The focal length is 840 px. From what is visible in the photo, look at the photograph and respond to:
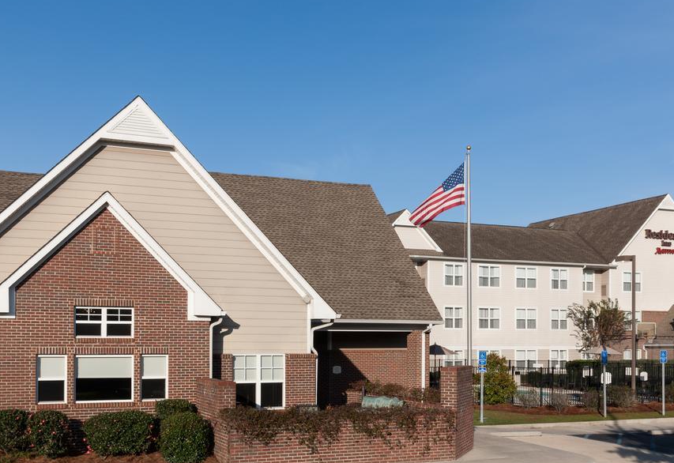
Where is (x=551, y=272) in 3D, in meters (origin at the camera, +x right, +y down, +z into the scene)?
(14.36, 2.72, 56.42)

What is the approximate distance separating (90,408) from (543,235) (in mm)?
45839

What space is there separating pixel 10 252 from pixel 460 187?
1749 centimetres

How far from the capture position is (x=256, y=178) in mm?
33311

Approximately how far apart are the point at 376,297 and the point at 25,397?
12217 millimetres

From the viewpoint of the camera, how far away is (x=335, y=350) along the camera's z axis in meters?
28.5

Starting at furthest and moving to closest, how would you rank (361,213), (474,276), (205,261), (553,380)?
(474,276)
(553,380)
(361,213)
(205,261)

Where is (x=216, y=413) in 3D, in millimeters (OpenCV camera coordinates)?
(-2880, 4363, 20079)

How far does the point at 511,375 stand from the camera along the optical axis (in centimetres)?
4391

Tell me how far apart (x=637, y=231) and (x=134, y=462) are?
154 feet

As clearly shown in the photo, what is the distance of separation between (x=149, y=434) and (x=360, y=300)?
9.73 metres

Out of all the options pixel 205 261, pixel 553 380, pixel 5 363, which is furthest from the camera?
pixel 553 380

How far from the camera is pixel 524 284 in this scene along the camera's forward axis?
181 ft

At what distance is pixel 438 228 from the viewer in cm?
5618

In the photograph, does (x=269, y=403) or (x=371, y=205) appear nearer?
(x=269, y=403)

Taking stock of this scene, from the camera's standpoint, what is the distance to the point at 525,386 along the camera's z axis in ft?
155

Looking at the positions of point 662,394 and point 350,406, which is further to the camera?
point 662,394

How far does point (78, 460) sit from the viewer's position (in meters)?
19.4

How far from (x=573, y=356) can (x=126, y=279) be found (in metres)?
42.3

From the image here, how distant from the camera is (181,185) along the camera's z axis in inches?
953

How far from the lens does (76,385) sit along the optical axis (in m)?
20.7

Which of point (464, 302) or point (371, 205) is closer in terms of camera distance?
point (371, 205)

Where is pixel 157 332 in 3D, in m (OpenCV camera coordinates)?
(-4.65, 2.61, 21.64)
